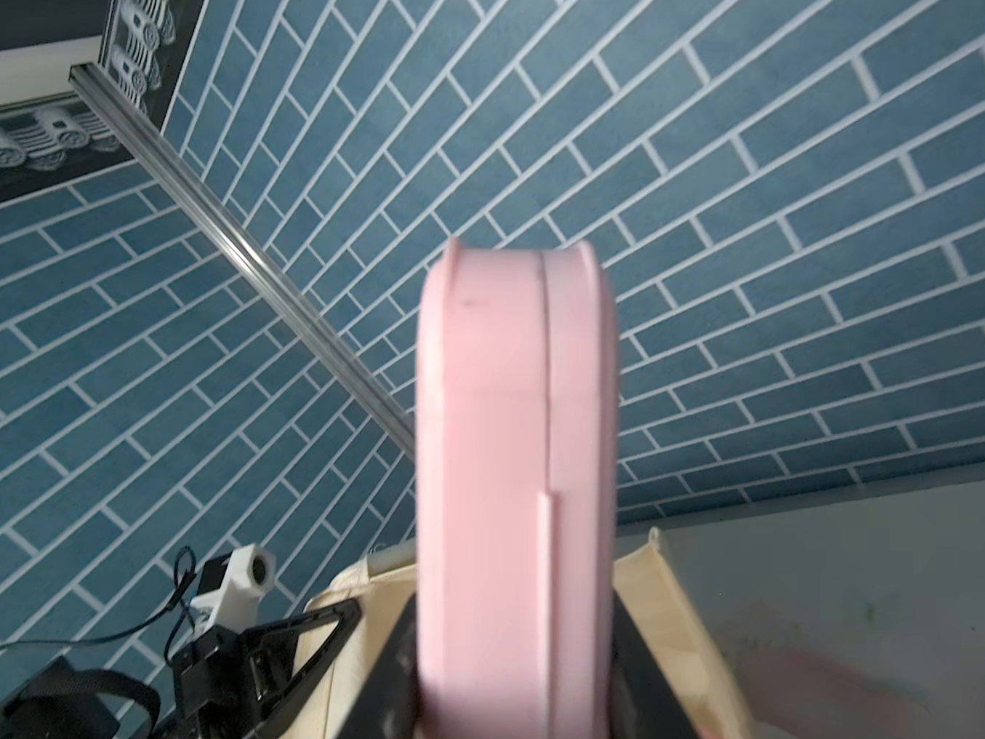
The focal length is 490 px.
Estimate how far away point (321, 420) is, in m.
0.765
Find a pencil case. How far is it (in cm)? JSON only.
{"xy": [515, 442], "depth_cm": 6.9}
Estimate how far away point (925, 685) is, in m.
0.374
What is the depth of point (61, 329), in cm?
58.4
